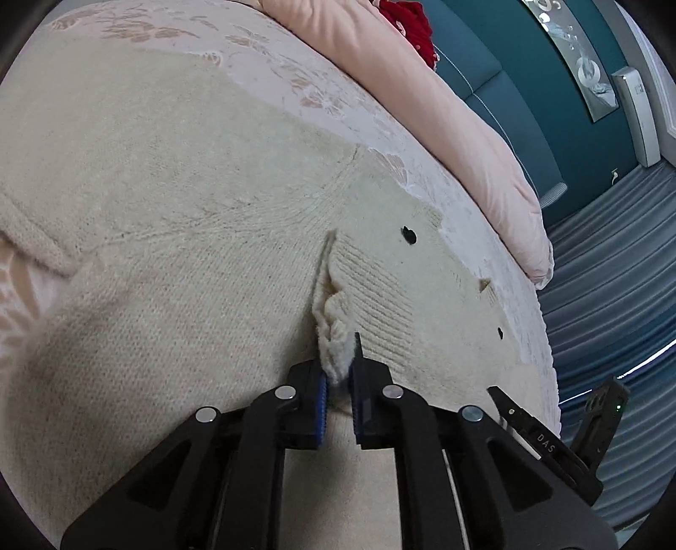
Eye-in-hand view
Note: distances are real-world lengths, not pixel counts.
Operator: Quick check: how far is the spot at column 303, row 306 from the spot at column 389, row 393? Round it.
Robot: about 6 centimetres
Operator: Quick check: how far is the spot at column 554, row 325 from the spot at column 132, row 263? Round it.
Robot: about 198 centimetres
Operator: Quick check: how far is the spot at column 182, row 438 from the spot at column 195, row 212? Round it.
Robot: about 9 centimetres
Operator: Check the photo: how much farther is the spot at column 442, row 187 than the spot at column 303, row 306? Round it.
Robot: about 36 centimetres
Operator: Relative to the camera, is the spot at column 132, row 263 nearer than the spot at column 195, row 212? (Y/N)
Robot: Y
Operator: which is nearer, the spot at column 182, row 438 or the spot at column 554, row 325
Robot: the spot at column 182, row 438
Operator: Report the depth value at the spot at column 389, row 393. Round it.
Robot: about 8 centimetres
